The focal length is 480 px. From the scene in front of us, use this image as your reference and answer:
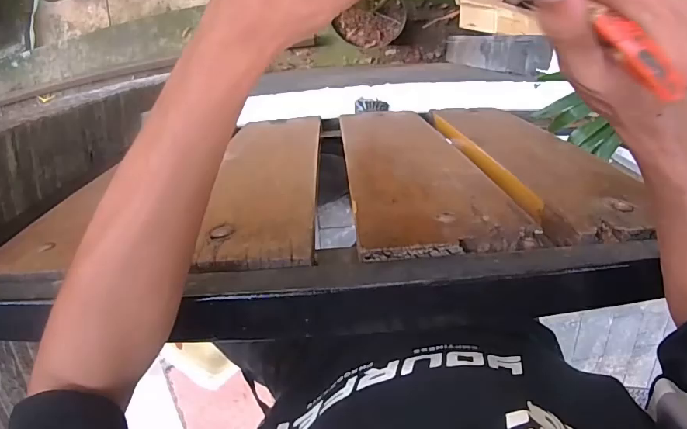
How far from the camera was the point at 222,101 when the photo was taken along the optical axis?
0.22 meters

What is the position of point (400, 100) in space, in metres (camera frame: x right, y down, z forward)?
(0.118, -0.239, 0.979)

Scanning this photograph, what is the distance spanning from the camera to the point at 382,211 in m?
0.38

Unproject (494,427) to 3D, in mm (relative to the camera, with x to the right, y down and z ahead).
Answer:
(75, 105, 212)

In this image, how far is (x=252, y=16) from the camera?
8.14 inches

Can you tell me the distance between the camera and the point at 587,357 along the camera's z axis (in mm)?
1612

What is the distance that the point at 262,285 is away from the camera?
29.3cm

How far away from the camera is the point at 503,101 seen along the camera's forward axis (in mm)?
900

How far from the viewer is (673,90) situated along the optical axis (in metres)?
0.13

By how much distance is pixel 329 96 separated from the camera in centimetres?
97.6

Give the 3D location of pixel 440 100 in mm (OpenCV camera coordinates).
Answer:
(197, -233, 940)

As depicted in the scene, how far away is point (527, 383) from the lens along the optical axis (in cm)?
26.0
